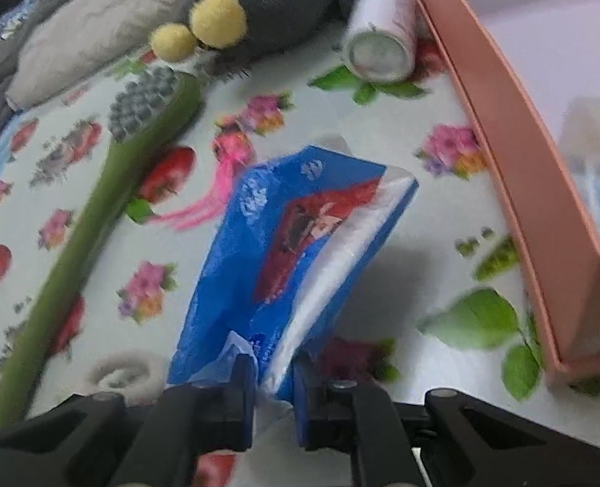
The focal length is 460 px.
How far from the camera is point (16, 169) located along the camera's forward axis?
545mm

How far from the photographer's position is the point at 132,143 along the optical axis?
0.405 metres

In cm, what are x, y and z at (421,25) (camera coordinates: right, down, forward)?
(11.2, -19.7, 37.0)

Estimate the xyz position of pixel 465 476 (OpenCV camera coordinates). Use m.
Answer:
(0.027, 0.037, 0.063)

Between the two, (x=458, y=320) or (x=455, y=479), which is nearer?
(x=455, y=479)

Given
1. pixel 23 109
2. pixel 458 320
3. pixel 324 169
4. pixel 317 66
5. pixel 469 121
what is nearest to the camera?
pixel 324 169

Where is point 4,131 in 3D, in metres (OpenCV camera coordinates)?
(-0.526, -0.206, 0.678)

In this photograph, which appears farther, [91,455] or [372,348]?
[372,348]

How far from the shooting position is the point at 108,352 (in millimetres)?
315

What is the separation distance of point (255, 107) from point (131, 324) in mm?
224

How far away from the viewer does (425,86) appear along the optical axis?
13.67 inches

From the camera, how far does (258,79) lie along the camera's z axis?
0.435m

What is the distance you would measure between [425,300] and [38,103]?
2.350ft

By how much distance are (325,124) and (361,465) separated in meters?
0.327

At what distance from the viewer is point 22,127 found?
2.002 feet

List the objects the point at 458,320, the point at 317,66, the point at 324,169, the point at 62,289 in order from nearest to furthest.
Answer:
the point at 324,169, the point at 458,320, the point at 62,289, the point at 317,66

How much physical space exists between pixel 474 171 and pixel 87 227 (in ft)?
1.053

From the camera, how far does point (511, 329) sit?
0.218 metres

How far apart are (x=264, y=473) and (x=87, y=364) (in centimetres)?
17.5

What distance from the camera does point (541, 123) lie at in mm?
135

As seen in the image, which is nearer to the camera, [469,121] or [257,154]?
[469,121]

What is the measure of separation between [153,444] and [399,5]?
375 millimetres

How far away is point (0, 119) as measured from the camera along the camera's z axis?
68.6cm
